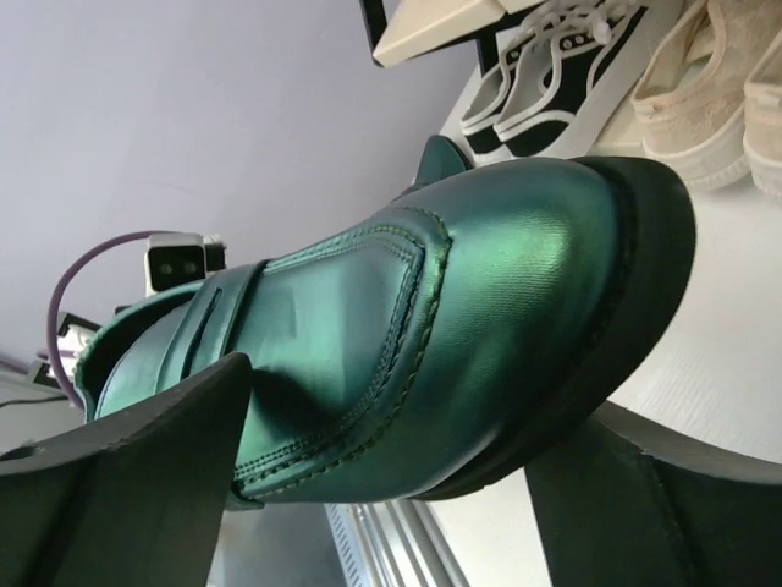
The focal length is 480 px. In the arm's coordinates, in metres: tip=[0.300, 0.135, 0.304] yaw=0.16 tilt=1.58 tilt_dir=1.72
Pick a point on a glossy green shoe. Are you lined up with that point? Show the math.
Glossy green shoe: at (435, 341)
Spot straight below the gripper: (378, 362)
Gap right in the image ~ 0.046 m
Gap up in the image ~ -0.027 m, ignoring height (the point only appears above the landing spot because of the viewpoint)
Image right, in the arm's axes = (cos(yaw), sin(yaw)) = (cos(0.16), sin(0.16)) = (0.987, 0.159)
Image up, in the arm's axes = (-sin(yaw), cos(yaw)) = (-0.159, 0.987)
Move = gap right * image right + gap up * image up = 0.046 * (0.987, 0.159) + (-0.027) * (-0.159, 0.987) = (0.050, -0.019) m
New position = tip + move = (0.300, 0.135) + (0.050, -0.019) = (0.350, 0.116) m
Length of the move = sqrt(0.050**2 + (-0.019)**2) = 0.053 m
Lined up (within 0.02 m)? 0.053 >= 0.02, so no
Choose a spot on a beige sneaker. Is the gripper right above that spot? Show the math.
Beige sneaker: at (764, 131)
Spot straight below the gripper: (378, 362)
Gap right in the image ~ 0.123 m
Gap up in the image ~ 0.176 m
Image right, in the arm's axes = (cos(yaw), sin(yaw)) = (cos(0.16), sin(0.16)) = (0.987, 0.159)
Image up, in the arm's axes = (-sin(yaw), cos(yaw)) = (-0.159, 0.987)
Move = gap right * image right + gap up * image up = 0.123 * (0.987, 0.159) + 0.176 * (-0.159, 0.987) = (0.093, 0.193) m
New position = tip + move = (0.300, 0.135) + (0.093, 0.193) = (0.393, 0.328) m
Length of the move = sqrt(0.093**2 + 0.193**2) = 0.214 m
Lined up (within 0.02 m)? 0.214 >= 0.02, so no
